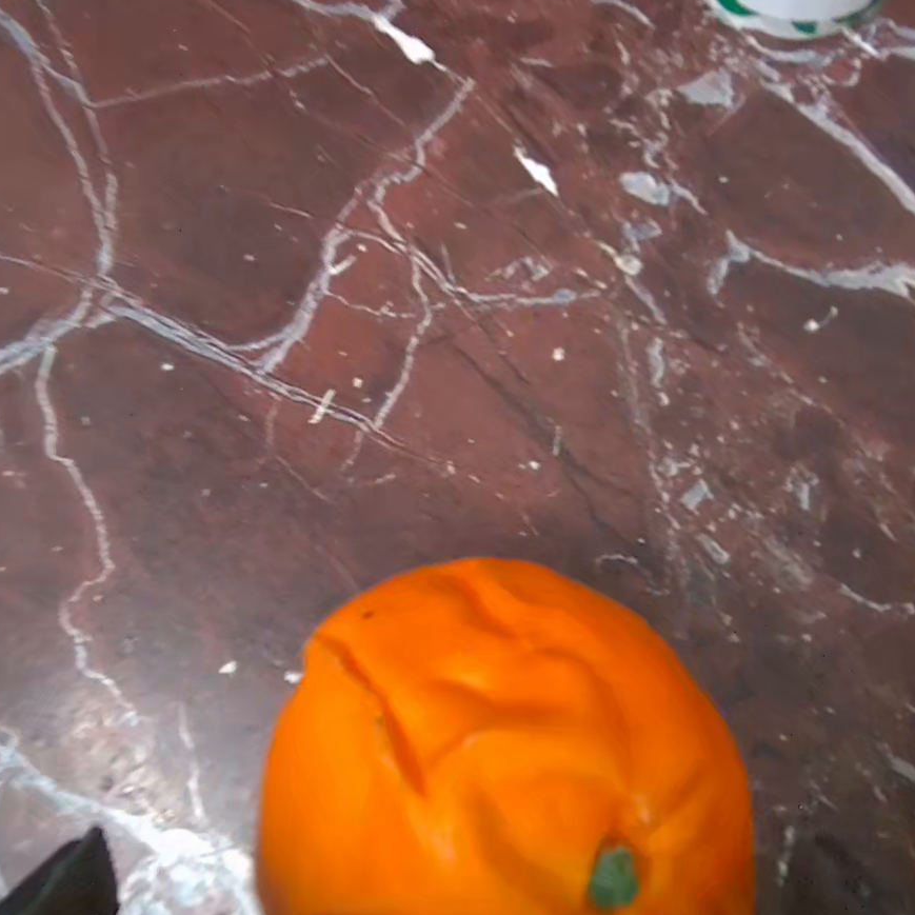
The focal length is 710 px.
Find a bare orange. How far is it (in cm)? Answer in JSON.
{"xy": [505, 833], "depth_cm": 8.4}
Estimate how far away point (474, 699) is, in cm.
9.4
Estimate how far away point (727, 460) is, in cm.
16.4
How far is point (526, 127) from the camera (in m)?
0.19
